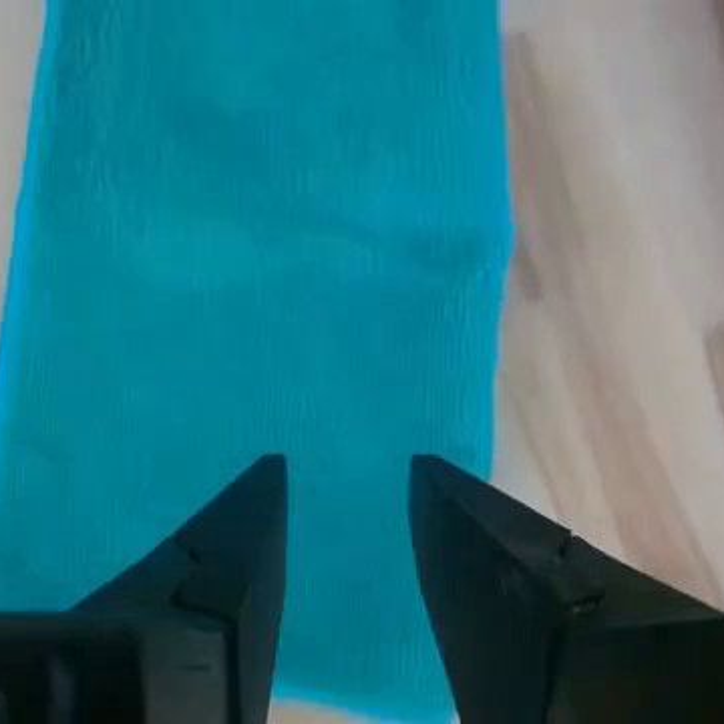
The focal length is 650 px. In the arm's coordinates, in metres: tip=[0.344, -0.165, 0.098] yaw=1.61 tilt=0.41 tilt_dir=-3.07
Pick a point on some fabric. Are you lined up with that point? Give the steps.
Fabric: pixel (264, 234)
Where the gripper would land: (323, 438)
Gap right in the picture ≈ -0.020 m
Gap up in the picture ≈ 0.066 m
Picture right, in the arm's axes = (cos(yaw), sin(yaw)) = (cos(1.61), sin(1.61)) = (-0.039, 0.999)
Picture up, in the arm's axes = (-sin(yaw), cos(yaw)) = (-0.999, -0.039)
Move = gap right × picture right + gap up × picture up = -0.020 × (-0.039, 0.999) + 0.066 × (-0.999, -0.039) = (-0.065, -0.023) m
Goal = tip + move = (0.344, -0.165) + (-0.065, -0.023) = (0.279, -0.188) m
Distance to move = √((-0.065)² + (-0.023)²) = 0.069 m
Lined up (within 0.02 m)? 0.069 ≥ 0.02, so no
